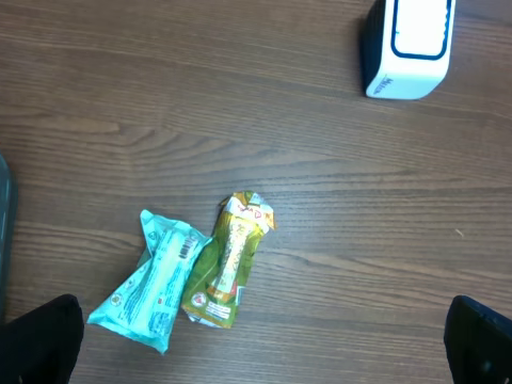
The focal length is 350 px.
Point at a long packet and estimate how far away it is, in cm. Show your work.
Pixel: (218, 281)
Opposite edges: (201, 322), (257, 195)
Size in pixels = √((257 - 201)² + (322 - 195)²) = 139 px
Real size ≈ 14.3 cm
Distance from the camera = focal length × real size / size in pixels = 350 × 14.3 / 139 = 36.0 cm
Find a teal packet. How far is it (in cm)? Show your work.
Pixel: (137, 313)
Opposite edges: (126, 336), (175, 220)
Size in pixels = √((175 - 126)² + (336 - 220)²) = 126 px
Real size ≈ 12.2 cm
Distance from the camera = focal length × real size / size in pixels = 350 × 12.2 / 126 = 33.9 cm
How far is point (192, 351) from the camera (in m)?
0.37
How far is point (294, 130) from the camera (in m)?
0.43
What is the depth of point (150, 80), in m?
0.41
